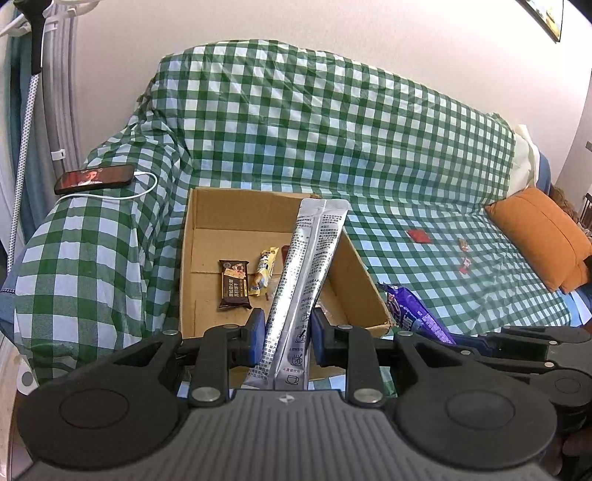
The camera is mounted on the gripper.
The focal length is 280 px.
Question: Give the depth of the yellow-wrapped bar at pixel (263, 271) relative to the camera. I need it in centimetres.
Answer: ~49.3 cm

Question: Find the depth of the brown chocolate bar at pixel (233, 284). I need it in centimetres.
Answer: ~46.2 cm

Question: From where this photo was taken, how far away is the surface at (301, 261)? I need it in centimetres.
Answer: ~14.9 cm

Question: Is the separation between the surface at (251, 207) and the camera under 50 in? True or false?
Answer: true

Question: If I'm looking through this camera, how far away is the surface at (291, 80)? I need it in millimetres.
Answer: ~687 mm

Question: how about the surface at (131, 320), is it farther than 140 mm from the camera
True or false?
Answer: true

